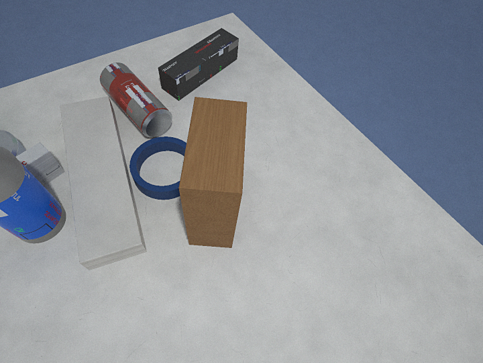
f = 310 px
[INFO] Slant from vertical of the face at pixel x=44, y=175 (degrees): 0
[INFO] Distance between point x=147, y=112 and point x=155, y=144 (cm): 4.8
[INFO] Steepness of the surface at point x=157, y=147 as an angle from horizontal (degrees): 90
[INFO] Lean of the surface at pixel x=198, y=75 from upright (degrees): 0
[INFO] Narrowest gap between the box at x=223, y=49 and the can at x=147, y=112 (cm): 3.3
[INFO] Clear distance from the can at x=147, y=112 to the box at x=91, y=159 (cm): 0.5
